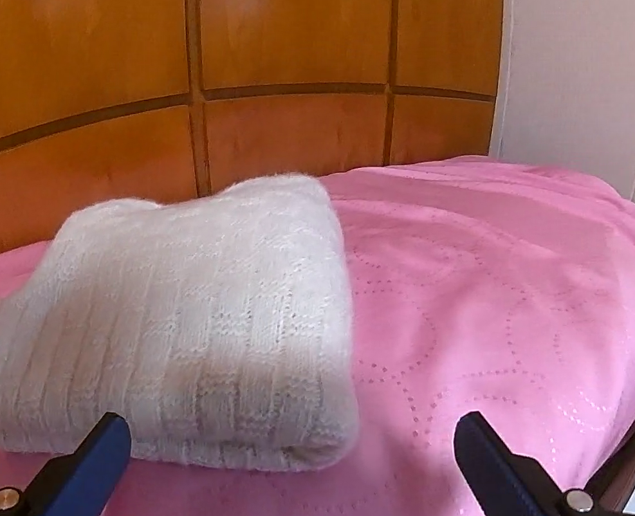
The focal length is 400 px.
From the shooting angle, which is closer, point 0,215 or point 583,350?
point 583,350

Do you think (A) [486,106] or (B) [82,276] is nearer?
(B) [82,276]

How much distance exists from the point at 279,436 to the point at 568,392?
20.3 centimetres

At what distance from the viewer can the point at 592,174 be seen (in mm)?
744

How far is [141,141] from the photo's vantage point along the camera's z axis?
548 millimetres

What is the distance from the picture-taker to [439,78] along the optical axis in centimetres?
77.7

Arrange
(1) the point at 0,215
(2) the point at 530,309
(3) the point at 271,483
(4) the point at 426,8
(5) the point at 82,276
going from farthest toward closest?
1. (4) the point at 426,8
2. (1) the point at 0,215
3. (2) the point at 530,309
4. (5) the point at 82,276
5. (3) the point at 271,483

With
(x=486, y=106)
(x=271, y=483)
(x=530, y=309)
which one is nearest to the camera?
(x=271, y=483)

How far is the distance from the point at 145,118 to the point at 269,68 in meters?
0.214

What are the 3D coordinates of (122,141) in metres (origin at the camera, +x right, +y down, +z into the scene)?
(-0.288, -0.185, 0.532)

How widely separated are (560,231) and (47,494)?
1.802 ft

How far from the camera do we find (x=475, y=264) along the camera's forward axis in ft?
1.164

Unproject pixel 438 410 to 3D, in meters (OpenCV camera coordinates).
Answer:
(0.070, 0.084, 0.205)

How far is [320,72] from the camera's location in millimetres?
644

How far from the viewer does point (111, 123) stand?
511mm

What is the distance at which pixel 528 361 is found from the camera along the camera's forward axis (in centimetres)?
24.2

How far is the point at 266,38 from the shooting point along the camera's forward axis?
0.567m

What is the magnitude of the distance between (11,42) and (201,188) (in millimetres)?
401

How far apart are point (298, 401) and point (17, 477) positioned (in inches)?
7.34

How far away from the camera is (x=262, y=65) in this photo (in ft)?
1.928

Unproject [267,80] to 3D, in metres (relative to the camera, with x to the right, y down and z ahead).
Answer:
(-0.076, -0.295, 0.605)

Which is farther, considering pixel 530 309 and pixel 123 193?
pixel 123 193

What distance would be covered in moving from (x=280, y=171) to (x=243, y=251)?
0.487 meters
